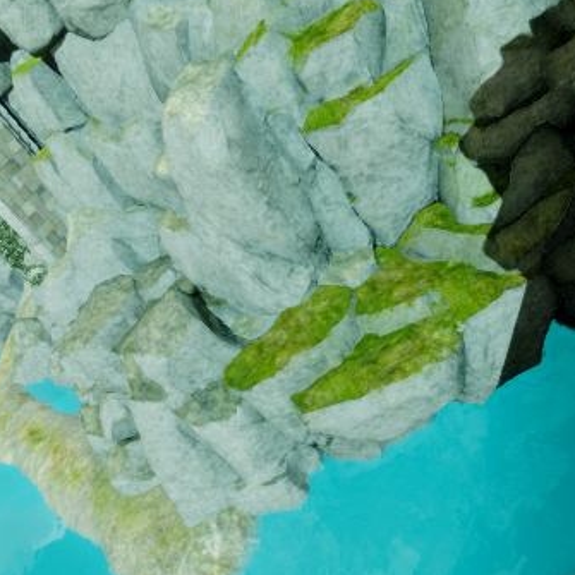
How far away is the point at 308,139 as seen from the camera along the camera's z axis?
12.2 meters

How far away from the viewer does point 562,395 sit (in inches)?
498

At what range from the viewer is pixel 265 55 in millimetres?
11834

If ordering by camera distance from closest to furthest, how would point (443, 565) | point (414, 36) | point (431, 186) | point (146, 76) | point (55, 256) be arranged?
1. point (443, 565)
2. point (414, 36)
3. point (431, 186)
4. point (146, 76)
5. point (55, 256)

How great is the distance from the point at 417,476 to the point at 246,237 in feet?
21.9

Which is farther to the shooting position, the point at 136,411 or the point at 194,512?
the point at 194,512

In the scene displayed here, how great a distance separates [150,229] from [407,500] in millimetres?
10690

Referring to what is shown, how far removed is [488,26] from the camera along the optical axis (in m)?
10.7

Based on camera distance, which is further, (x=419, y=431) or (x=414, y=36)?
(x=419, y=431)

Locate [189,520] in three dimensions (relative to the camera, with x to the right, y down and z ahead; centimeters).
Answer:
(-249, 598, 1318)

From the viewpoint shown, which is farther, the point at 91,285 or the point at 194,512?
the point at 91,285

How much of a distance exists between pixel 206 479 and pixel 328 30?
33.0 feet

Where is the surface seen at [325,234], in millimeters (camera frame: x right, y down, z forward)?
(787, -1154, 13374)

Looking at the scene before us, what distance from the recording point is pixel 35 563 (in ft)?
55.5

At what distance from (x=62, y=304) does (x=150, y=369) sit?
25.0 feet

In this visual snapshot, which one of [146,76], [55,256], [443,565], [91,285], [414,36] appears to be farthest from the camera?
[55,256]

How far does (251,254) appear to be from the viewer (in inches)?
496

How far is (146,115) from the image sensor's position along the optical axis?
14.8 meters

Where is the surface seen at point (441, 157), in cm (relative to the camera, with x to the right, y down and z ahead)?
(298, -251, 1214)

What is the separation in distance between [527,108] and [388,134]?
2360 millimetres

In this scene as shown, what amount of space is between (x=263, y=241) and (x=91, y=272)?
7.20 m

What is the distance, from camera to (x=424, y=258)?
41.9ft

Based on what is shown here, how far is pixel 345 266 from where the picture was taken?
13157 millimetres
